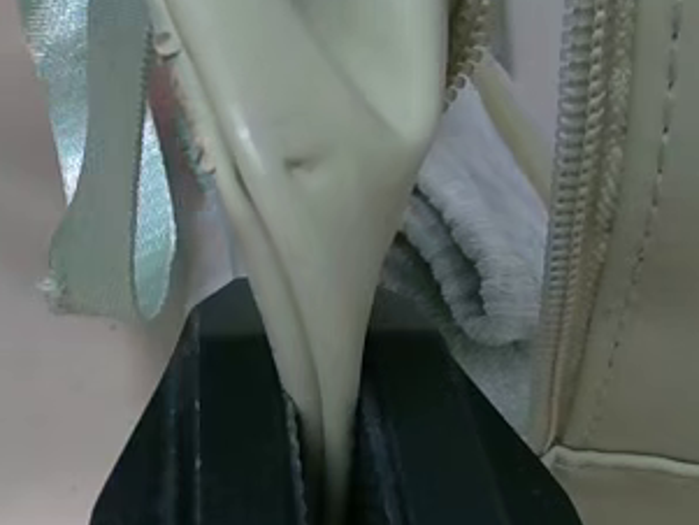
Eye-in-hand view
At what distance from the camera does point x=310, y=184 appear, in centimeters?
6.7 centimeters

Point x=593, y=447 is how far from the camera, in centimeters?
12.3 centimeters

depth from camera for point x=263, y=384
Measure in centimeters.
6.7 centimeters

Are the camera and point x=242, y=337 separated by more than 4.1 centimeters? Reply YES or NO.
YES

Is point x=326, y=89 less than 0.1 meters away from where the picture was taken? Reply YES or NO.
YES

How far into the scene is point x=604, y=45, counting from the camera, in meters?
0.084 meters

